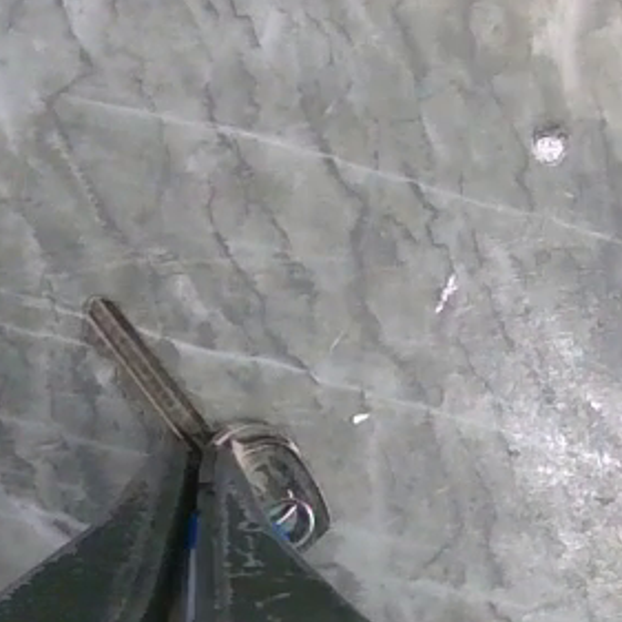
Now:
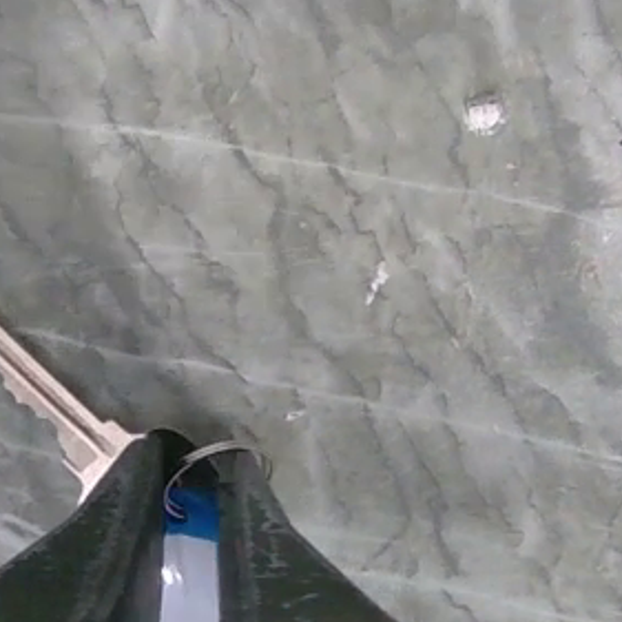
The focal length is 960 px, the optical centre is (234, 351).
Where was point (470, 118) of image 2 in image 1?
[537, 149]
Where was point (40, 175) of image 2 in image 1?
[136, 166]
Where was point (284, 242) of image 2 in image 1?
[363, 248]
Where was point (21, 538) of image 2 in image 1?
[64, 539]
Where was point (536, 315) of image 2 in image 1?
[585, 333]
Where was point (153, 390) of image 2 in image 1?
[224, 386]
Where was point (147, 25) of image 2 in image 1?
[255, 35]
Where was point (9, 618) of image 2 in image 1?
on the gripper
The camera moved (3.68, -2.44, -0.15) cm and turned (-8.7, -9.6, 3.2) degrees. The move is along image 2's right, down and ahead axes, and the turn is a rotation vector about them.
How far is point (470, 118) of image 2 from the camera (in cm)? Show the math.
Same point in image 1: (537, 149)
Lens distortion: small
Without the rotation = (537, 149) rotated by (8.7, 9.6, -3.2) degrees = (728, -55)
Shift in x = 728 - 470 = 258 px
Pixels from centre = 728 - 234 = 494 px
Depth = (focal length * move right - pixels from centre * move ahead) / shift = (960 * 3.68 - 494 * (-0.15)) / 258 = (3532.8 - (-74.1)) / 258 = 3606.9 / 258 = 14.0 cm
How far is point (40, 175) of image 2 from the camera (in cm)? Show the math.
Same point in image 1: (136, 166)
Lens distortion: small
Without the rotation = (136, 166) rotated by (8.7, 9.6, -3.2) degrees = (282, 11)
Shift in x = 282 - 40 = 242 px
Pixels from centre = 282 - 234 = 48 px
Depth = (focal length * move right - pixels from centre * move ahead) / shift = (960 * 3.68 - 48 * (-0.15)) / 242 = (3532.8 - (-7.2)) / 242 = 3540 / 242 = 14.6 cm
